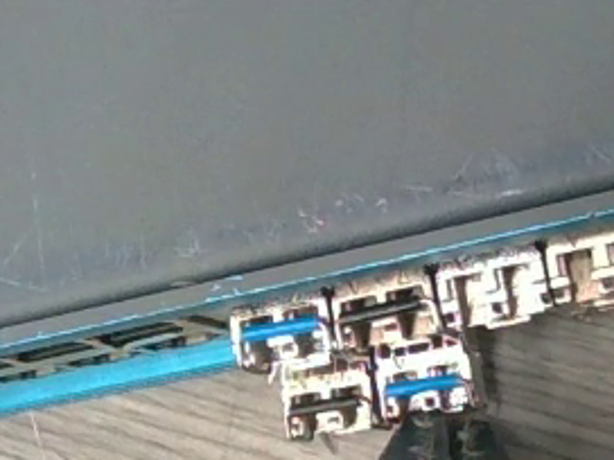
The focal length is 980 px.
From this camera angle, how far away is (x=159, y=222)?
0.128 meters

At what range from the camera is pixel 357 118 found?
0.395 ft

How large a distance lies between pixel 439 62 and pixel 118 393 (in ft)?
0.287

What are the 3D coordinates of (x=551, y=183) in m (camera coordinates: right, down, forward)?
(0.028, -0.005, 0.111)

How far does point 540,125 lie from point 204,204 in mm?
43

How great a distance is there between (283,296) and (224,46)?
3.2 centimetres

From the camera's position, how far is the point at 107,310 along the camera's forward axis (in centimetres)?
12.9

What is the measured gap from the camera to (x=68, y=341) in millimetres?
140

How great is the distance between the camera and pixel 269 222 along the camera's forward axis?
0.122m

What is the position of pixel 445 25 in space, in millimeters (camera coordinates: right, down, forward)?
(17, -24, 118)

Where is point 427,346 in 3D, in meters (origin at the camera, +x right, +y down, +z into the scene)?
(0.016, 0.016, 0.130)

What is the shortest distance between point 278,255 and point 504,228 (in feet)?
0.091

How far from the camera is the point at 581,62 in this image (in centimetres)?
11.1

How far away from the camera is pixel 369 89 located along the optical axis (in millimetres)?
120

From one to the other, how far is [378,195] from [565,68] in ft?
0.087

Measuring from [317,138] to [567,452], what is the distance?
0.202ft

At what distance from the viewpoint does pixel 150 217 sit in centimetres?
12.9

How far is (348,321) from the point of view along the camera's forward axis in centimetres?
12.7
